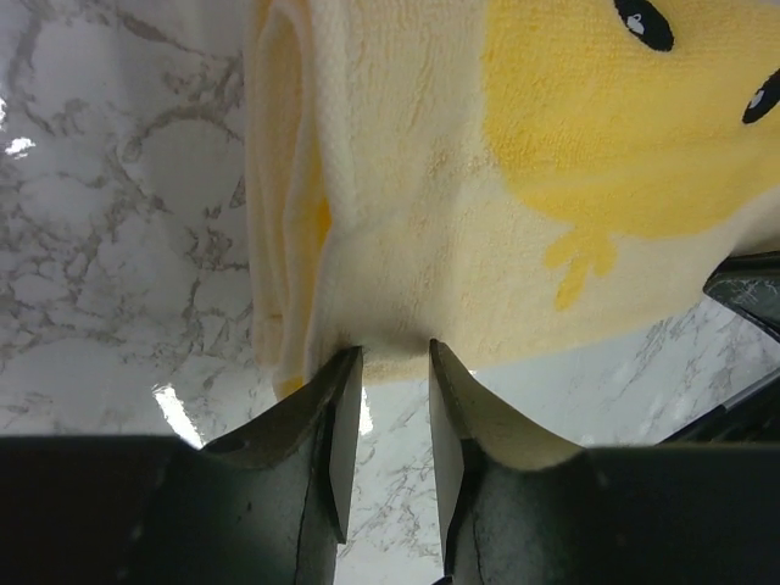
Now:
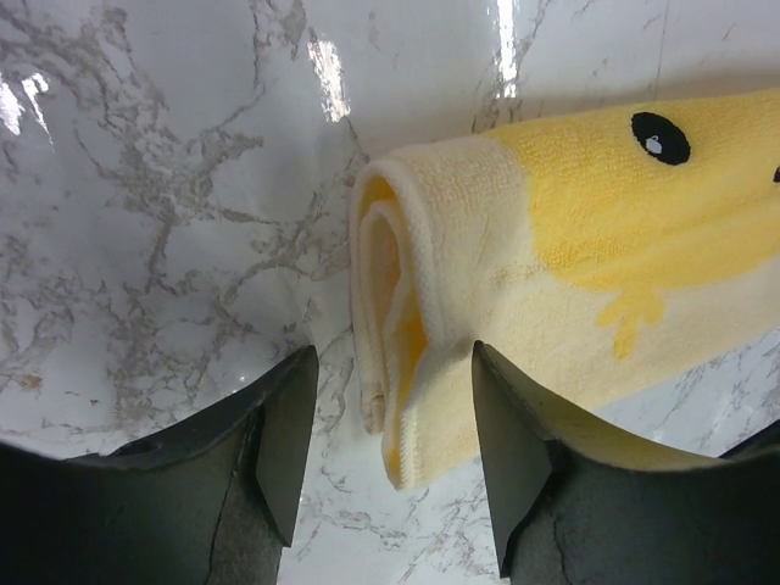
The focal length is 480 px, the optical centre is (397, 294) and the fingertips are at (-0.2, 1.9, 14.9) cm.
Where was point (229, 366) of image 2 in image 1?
[130, 254]
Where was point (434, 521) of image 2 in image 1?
[378, 489]
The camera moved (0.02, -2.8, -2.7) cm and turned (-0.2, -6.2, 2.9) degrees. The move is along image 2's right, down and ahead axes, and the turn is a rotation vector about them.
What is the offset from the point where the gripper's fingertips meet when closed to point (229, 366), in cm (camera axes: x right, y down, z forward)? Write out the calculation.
In image 1: (130, 254)
Lens distortion: small
With the camera's turn undone = (130, 254) rotated by (0.2, 6.2, -2.9) degrees = (193, 266)
Parallax in y = 266 − 366 = -100 px
Pixels from centre = 266 − 294 = -28 px
Depth = (focal length × move down − pixels from centre × move ahead) / parallax = (480 × (-2.8) − (-28) × (-2.7)) / (-100) = (-1344 − 75.6) / (-100) = -1419.6 / (-100) = 14.2 cm
Right of the camera = (x − centre x) × depth / focal length = (229 − 397) × 14.2 / 480 = -5.0 cm
Down from the camera = (y − centre y) × depth / focal length = (366 − 294) × 14.2 / 480 = 2.1 cm
Offset = (right, down, depth) − fingertips = (-5.0, 2.1, 14.2) − (-0.2, 1.9, 14.9) = (-4.8, 0.2, -0.7) cm
Between the fingers? maybe
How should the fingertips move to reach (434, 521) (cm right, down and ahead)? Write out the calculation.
In image 1: (378, 489)
Lens distortion: small
With the camera's turn undone = (378, 489) rotated by (0.2, 6.2, -2.9) degrees = (440, 487)
Parallax in y = 487 − 521 = -34 px
Pixels from centre = 487 − 294 = 193 px
Depth = (focal length × move down − pixels from centre × move ahead) / parallax = (480 × (-2.8) − 193 × (-2.7)) / (-34) = (-1344 − (-521.1)) / (-34) = -822.9 / (-34) = 24.2 cm
Right of the camera = (x − centre x) × depth / focal length = (434 − 397) × 24.2 / 480 = 1.9 cm
Down from the camera = (y − centre y) × depth / focal length = (521 − 294) × 24.2 / 480 = 11.4 cm
Offset = (right, down, depth) − fingertips = (1.9, 11.4, 24.2) − (-0.2, 1.9, 14.9) = (2.1, 9.5, 9.3) cm
Between the fingers? no
